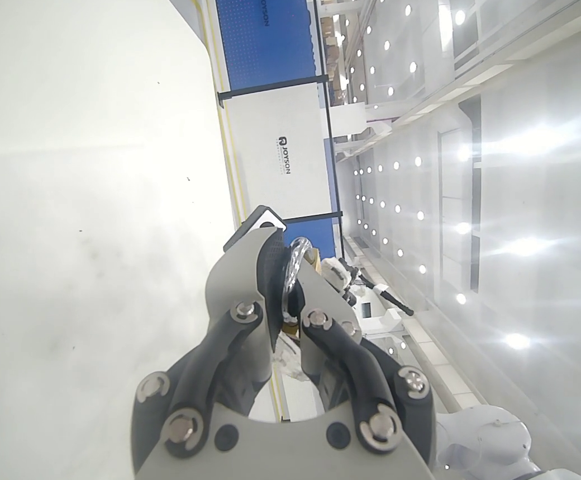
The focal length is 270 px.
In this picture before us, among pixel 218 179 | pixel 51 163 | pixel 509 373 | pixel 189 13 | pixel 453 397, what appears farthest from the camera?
pixel 453 397

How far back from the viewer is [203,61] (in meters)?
0.563

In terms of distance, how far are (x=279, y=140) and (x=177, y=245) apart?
283.4cm

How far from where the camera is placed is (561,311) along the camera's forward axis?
3016mm

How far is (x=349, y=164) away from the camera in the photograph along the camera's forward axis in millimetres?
7633

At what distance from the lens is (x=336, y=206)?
123.85 inches

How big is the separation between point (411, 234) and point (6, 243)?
7354 millimetres

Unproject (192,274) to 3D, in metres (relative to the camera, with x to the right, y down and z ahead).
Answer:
(-0.152, 0.053, 0.414)

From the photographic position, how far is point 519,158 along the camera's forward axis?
3.483 meters

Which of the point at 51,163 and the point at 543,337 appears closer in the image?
the point at 51,163

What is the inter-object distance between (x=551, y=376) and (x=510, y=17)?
455.0cm

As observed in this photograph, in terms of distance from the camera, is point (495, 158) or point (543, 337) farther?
point (495, 158)

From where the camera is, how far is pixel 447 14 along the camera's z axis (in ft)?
13.754

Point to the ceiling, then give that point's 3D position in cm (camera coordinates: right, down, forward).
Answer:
(532, 125), at (307.1, -146.4, 321.8)

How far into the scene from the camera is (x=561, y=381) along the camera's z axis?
2962 millimetres

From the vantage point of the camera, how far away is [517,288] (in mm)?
3675

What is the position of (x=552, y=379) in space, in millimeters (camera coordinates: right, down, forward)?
(3406, 1800, 3092)

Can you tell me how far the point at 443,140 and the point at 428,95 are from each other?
0.897 meters
